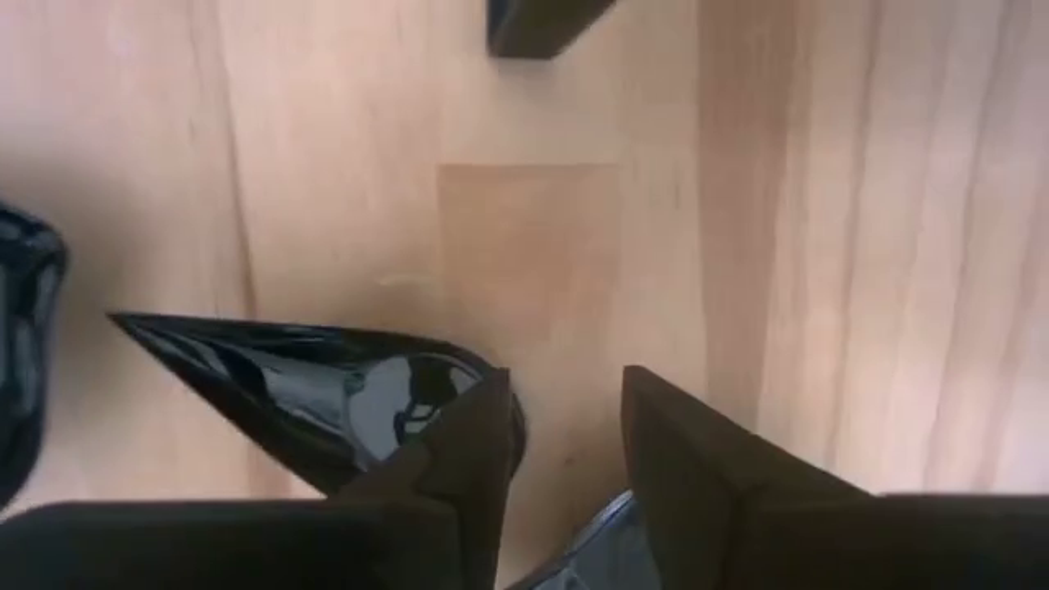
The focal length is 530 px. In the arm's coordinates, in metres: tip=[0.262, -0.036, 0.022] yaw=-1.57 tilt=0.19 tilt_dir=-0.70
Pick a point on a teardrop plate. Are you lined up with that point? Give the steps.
Teardrop plate: at (312, 394)
Where the gripper would land: (539, 334)
Offset right in the image ≈ -0.056 m
Offset up in the image ≈ -0.006 m
Image right, in the arm's axes = (cos(yaw), sin(yaw)) = (cos(-1.57), sin(-1.57)) = (0.001, -1.000)
Image up, in the arm's axes = (-sin(yaw), cos(yaw)) = (1.000, 0.001)
Move = offset right × image right + offset up × image up = -0.056 × (0.001, -1.000) + (-0.006) × (1.000, 0.001) = (-0.006, 0.056) m
New position = tip + move = (0.262, -0.036) + (-0.006, 0.056) = (0.256, 0.020) m
Distance to move = √((-0.006)² + 0.056²) = 0.056 m
Lined up (within 0.02 m)? 0.056 ≥ 0.02, so no
